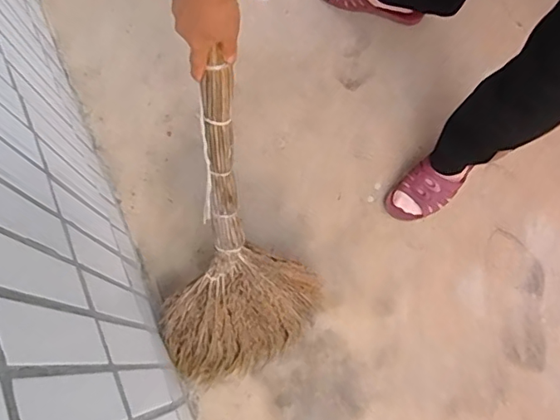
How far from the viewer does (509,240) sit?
40.76 inches

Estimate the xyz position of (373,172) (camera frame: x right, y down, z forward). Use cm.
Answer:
(19.4, -7.8, 108.0)

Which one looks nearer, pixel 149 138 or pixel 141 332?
pixel 141 332

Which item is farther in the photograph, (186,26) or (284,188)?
(284,188)

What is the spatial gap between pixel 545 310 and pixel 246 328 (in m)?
0.572

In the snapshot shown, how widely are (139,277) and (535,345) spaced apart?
2.527 feet

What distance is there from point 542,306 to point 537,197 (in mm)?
219

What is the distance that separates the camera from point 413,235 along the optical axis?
104.6cm

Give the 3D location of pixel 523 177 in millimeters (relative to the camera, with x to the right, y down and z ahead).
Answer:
(494, -67, 1061)

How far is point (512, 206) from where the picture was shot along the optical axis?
1.052 metres

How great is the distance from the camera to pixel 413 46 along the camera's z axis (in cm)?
117.3

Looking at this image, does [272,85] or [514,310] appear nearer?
[514,310]

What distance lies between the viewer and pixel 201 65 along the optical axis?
64.1 cm

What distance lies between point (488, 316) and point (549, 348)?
0.120 metres

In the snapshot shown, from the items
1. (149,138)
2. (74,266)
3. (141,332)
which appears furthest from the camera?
(149,138)

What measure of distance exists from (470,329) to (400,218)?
0.251 meters

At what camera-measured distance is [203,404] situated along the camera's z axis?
980 millimetres

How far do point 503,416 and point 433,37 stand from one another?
0.802 metres

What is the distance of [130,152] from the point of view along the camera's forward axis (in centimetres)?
110.2

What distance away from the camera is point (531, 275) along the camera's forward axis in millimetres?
1013

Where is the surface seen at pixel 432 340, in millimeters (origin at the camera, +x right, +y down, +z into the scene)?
(293, 252, 1003)

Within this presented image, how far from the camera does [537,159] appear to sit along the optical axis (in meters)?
1.071

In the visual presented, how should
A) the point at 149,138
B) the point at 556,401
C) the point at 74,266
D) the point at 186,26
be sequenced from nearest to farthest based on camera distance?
the point at 186,26, the point at 74,266, the point at 556,401, the point at 149,138
